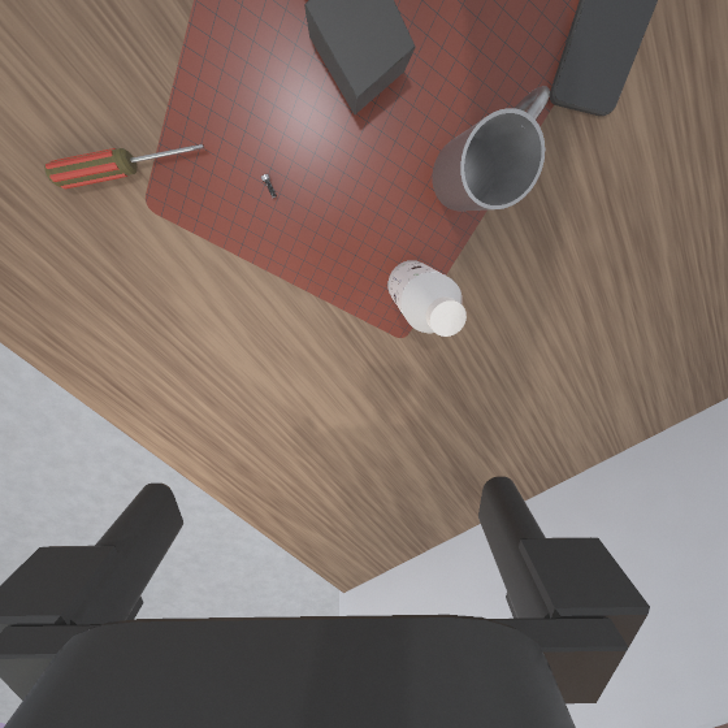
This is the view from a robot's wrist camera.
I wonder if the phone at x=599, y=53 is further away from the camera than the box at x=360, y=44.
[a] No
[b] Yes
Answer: [b] Yes
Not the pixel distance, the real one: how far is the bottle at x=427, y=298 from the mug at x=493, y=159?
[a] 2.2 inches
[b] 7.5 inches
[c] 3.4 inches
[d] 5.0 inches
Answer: [b] 7.5 inches
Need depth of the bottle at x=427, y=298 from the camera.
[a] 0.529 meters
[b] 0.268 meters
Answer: [b] 0.268 meters
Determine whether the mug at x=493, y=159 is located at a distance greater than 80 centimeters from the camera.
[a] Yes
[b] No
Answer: [b] No
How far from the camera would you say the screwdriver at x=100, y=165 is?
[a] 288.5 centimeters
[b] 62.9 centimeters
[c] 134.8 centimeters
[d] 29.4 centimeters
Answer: [d] 29.4 centimeters
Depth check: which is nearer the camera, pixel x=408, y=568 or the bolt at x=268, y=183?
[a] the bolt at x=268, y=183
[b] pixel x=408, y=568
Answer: [a] the bolt at x=268, y=183
